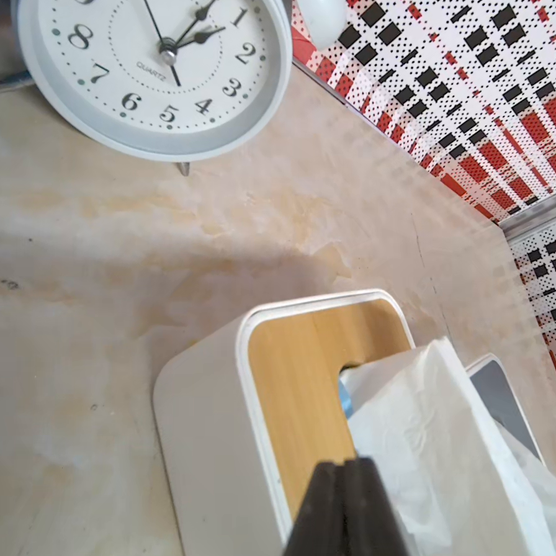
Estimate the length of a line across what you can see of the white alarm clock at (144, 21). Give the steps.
True size ≈ 12.1 cm
Edges: (13, 21), (345, 21)
Apparent size = 345 - 13 = 332 px
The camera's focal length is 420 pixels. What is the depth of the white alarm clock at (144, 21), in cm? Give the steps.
Depth = focal length * true size / apparent size = 420 * 12.1 / 332 = 15.3 cm
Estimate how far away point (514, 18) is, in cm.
47.6
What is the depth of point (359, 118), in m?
0.48
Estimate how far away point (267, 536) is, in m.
0.14
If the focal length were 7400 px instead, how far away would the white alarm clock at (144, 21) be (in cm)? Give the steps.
Depth = focal length * true size / apparent size = 7400 * 12.1 / 332 = 269.7 cm
